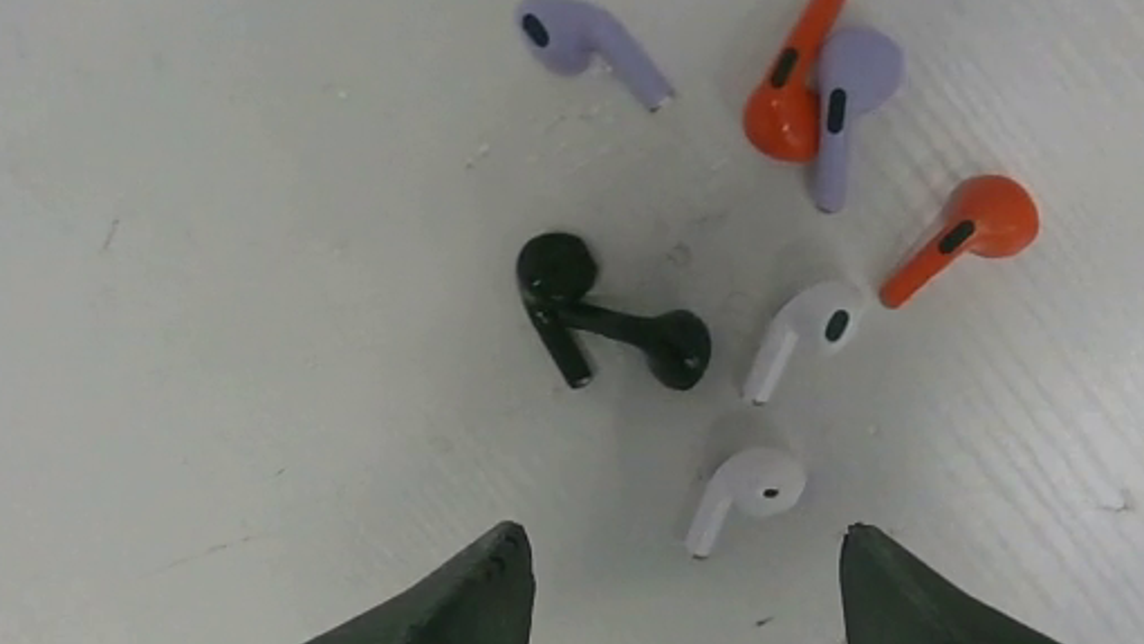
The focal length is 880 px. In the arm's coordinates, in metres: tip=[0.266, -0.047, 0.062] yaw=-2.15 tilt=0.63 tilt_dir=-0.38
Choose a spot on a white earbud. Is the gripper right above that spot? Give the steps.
White earbud: pixel (750, 494)
Going straight down, the gripper lands at: (720, 466)
Offset right in the image ≈ 0.007 m
Offset up in the image ≈ -0.006 m
Image right, in the arm's axes = (cos(yaw), sin(yaw)) = (cos(-2.15), sin(-2.15)) = (-0.547, -0.837)
Image up, in the arm's axes = (-sin(yaw), cos(yaw)) = (0.837, -0.547)
Move = offset right · image right + offset up · image up = 0.007 · (-0.547, -0.837) + (-0.006) · (0.837, -0.547) = (-0.009, -0.003) m
New position = tip + move = (0.266, -0.047) + (-0.009, -0.003) = (0.257, -0.050) m
Distance to move = √((-0.009)² + (-0.003)²) = 0.009 m
Lined up (within 0.02 m)? 0.009 < 0.02, so yes
